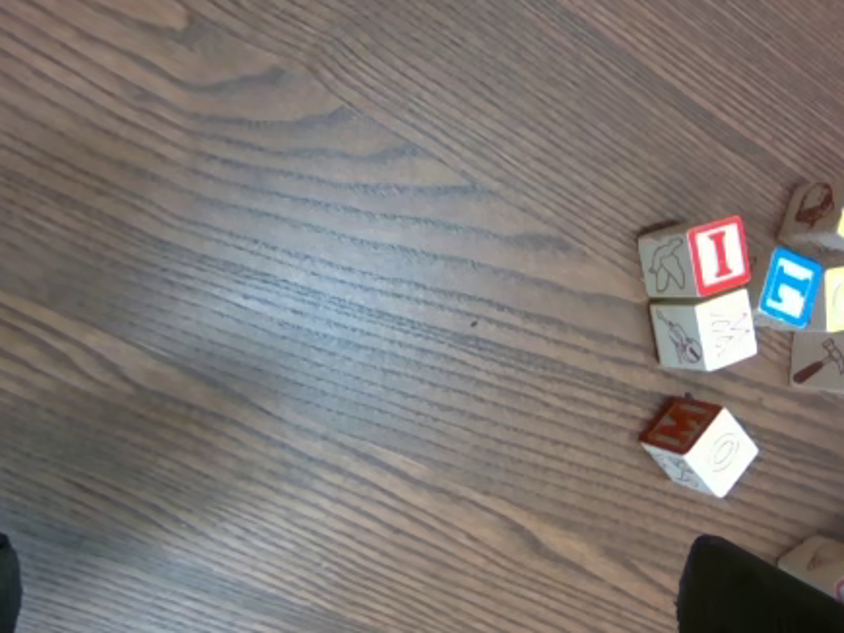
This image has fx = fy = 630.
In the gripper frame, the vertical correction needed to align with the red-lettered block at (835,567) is 16.6cm down.
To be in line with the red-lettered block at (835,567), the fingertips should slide 25.1cm right.
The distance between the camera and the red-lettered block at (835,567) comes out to 31.5cm.
